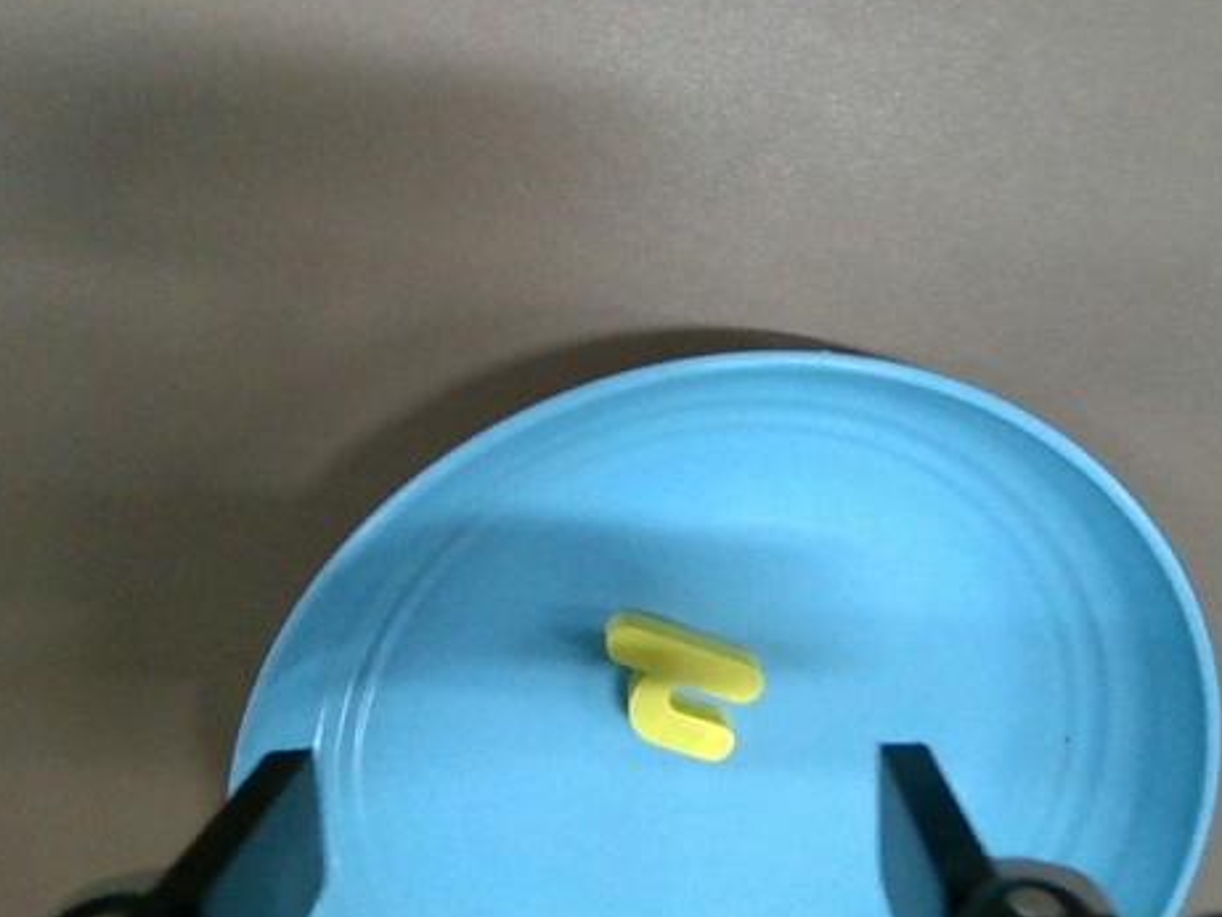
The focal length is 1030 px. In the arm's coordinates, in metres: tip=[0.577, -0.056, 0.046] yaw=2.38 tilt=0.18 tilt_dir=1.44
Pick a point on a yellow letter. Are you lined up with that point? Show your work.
Yellow letter: pixel (679, 682)
Going straight down, the gripper lands at: (588, 635)
Gap right in the picture ≈ 0.018 m
Gap up in the picture ≈ -0.007 m
Picture right, in the arm's axes = (cos(yaw), sin(yaw)) = (cos(2.38), sin(2.38)) = (-0.724, 0.690)
Picture up, in the arm's axes = (-sin(yaw), cos(yaw)) = (-0.690, -0.724)
Move = gap right × picture right + gap up × picture up = 0.018 × (-0.724, 0.690) + (-0.007) × (-0.690, -0.724) = (-0.008, 0.017) m
Target = tip + move = (0.577, -0.056) + (-0.008, 0.017) = (0.569, -0.039) m
Distance to move = √((-0.008)² + 0.017²) = 0.019 m
Lined up (within 0.02 m)? 0.019 < 0.02, so yes
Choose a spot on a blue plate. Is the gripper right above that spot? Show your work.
Blue plate: pixel (982, 552)
Going straight down, the gripper lands at: (588, 635)
Gap right in the picture ≈ 0.081 m
Gap up in the picture ≈ 0.014 m
Picture right, in the arm's axes = (cos(yaw), sin(yaw)) = (cos(2.38), sin(2.38)) = (-0.724, 0.690)
Picture up, in the arm's axes = (-sin(yaw), cos(yaw)) = (-0.690, -0.724)
Move = gap right × picture right + gap up × picture up = 0.081 × (-0.724, 0.690) + 0.014 × (-0.690, -0.724) = (-0.068, 0.046) m
Target = tip + move = (0.577, -0.056) + (-0.068, 0.046) = (0.509, -0.010) m
Distance to move = √((-0.068)² + 0.046²) = 0.082 m
Lined up (within 0.02 m)? 0.082 ≥ 0.02, so no
